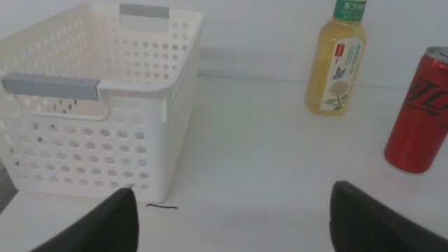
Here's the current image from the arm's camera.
In pixel coordinates with the origin at the top-left and y increasing downward, which has the smaller y value: the bottle located at (343, 36) or the red can located at (417, 136)? Answer: the bottle
Along the image's horizontal, which way should someone push the bottle located at (343, 36) to move it toward the red can located at (417, 136), left or right? Answer: right
If this shot were printed on clear film and looked at from the back, would the bottle located at (343, 36) appear on the left or right of the red can located at (417, 136)? Answer: right
